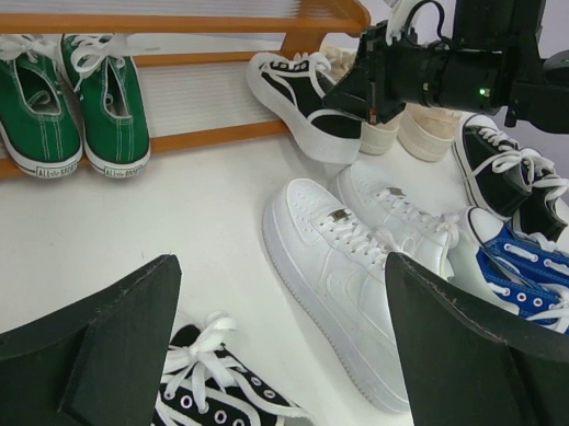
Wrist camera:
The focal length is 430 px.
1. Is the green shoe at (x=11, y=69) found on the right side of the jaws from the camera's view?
No
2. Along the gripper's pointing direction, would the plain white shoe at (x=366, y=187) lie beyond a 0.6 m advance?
No
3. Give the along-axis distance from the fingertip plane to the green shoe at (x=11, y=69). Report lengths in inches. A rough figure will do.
Roughly 12 in ahead of the tips.
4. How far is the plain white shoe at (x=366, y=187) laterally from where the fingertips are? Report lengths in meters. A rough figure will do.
About 0.10 m right, I think.
